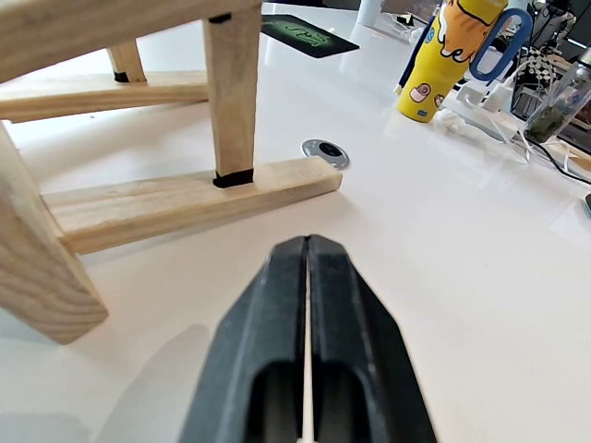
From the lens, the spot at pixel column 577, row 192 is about 470 mm away.
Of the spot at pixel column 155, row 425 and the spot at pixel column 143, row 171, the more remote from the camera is the spot at pixel column 143, row 171.
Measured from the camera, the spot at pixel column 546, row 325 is 236 mm away.
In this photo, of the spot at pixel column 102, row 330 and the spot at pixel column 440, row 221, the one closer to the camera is the spot at pixel column 102, row 330.
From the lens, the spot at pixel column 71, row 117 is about 253 mm away.
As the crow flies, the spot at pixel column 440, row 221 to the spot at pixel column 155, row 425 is 293 mm.
